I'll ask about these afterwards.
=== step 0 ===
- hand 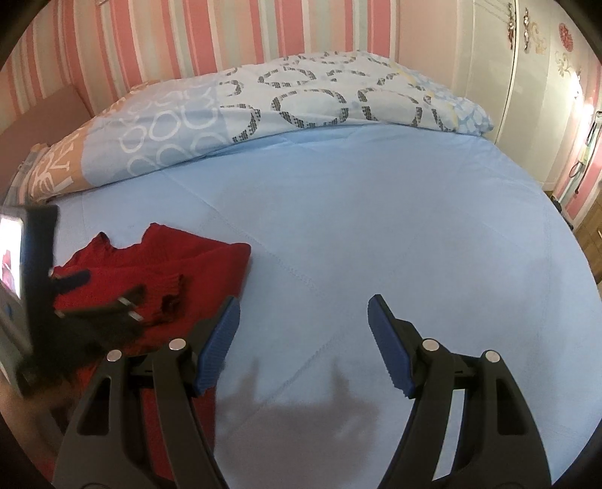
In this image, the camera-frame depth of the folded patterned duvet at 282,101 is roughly 45.4 cm.
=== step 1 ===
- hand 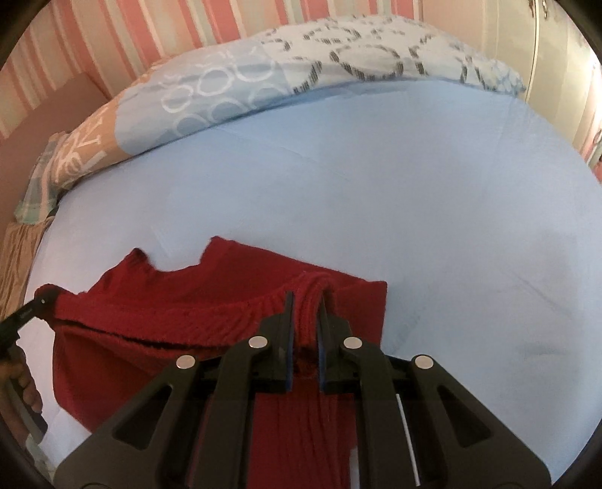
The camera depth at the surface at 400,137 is 32.6 cm.
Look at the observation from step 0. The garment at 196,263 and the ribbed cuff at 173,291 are 4.9 cm apart.
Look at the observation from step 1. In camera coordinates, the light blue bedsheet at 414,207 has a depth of 25.2 cm.
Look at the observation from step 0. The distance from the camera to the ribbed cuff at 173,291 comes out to 24.2 cm.
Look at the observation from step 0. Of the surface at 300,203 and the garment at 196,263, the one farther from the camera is the surface at 300,203.
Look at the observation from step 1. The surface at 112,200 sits 42.2 cm from the camera.
